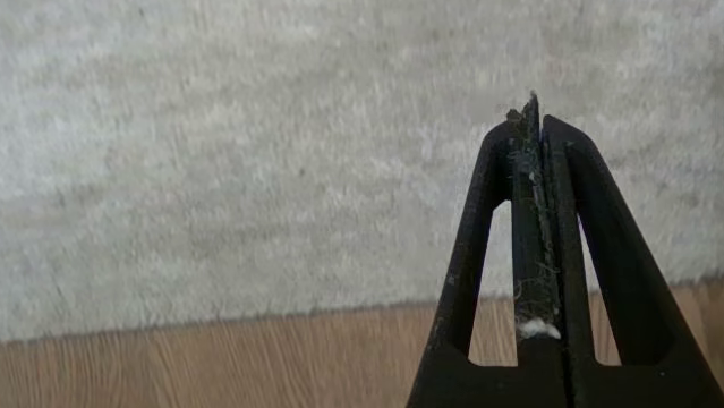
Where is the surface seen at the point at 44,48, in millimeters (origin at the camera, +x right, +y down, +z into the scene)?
(-230, -115, 579)

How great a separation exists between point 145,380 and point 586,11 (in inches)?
17.83

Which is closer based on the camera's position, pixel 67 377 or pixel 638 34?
pixel 638 34

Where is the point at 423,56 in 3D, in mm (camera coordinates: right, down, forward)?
(45, -106, 530)

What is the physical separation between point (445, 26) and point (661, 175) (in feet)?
0.62

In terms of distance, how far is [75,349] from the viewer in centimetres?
64.0

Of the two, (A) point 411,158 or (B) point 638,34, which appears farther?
(A) point 411,158

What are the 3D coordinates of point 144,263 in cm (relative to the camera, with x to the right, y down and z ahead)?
(-16.5, 4.6, 60.4)

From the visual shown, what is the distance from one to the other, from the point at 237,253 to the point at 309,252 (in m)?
0.06

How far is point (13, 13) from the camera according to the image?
578mm

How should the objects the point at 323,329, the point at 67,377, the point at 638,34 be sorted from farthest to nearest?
the point at 67,377 → the point at 323,329 → the point at 638,34

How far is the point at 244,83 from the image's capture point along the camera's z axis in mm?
557

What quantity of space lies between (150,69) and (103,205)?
113 mm

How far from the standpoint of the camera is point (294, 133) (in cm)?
55.9

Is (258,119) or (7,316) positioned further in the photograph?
(7,316)

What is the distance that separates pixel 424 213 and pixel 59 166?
11.05 inches

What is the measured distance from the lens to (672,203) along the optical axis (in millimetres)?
511

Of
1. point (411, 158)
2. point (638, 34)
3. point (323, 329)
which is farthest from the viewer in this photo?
point (323, 329)

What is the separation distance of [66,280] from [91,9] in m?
0.21

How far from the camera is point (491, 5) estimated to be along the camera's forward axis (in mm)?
513

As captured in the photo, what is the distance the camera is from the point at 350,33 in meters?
0.54

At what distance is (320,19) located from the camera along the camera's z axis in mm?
538

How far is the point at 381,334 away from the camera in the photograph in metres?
0.59
